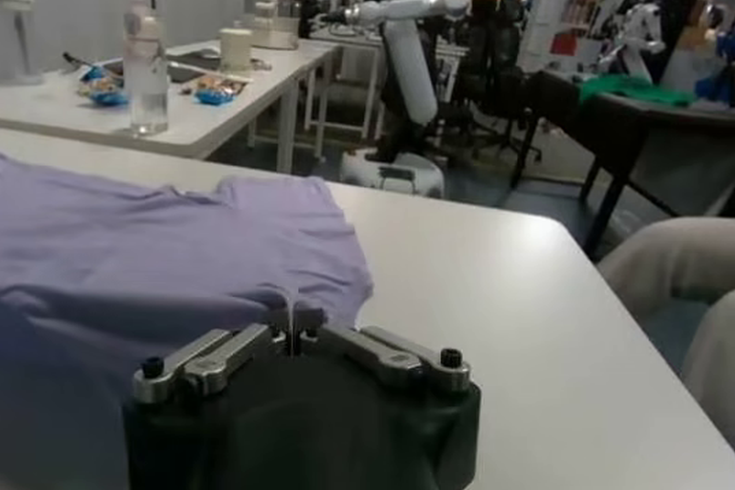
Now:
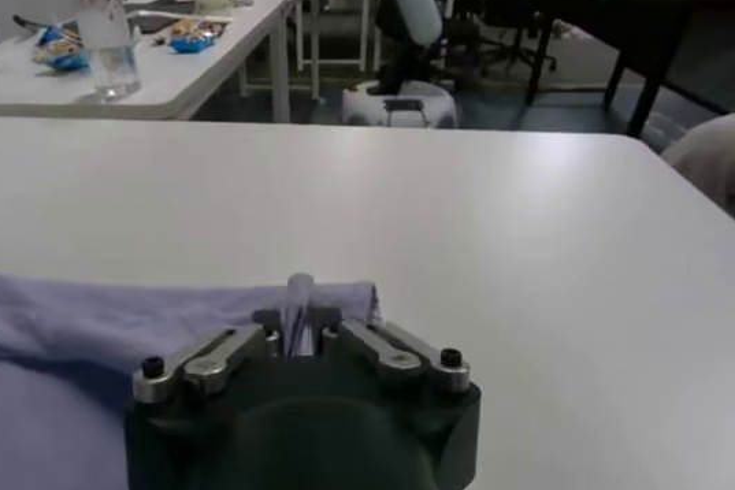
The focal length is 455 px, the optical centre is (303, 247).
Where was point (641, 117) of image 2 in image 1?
[607, 212]
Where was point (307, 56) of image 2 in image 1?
[314, 118]
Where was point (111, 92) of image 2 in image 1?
[142, 129]
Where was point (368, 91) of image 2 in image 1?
[366, 156]
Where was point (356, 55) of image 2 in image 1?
[360, 123]
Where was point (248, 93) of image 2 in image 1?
[255, 144]
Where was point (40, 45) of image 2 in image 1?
[84, 81]
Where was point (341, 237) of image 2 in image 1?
[315, 262]
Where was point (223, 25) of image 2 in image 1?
[243, 84]
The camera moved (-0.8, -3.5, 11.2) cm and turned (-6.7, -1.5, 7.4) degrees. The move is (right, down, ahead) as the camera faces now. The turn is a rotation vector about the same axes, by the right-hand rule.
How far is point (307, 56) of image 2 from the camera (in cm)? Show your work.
Match in image 1: (314, 118)
Lens distortion: small
With the camera's turn undone = (314, 118) rotated by (6.7, 1.5, -7.4) degrees = (306, 57)
Shift in x = 306 - 307 = -1 px, too small to triangulate
Estimated depth ~ 372.3 cm
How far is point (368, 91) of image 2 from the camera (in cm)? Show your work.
Match in image 1: (366, 156)
Lens distortion: small
With the camera's turn undone = (366, 156) rotated by (6.7, 1.5, -7.4) degrees = (364, 90)
Shift in x = 364 - 368 = -4 px, too small to triangulate
Estimated depth ~ 226.7 cm
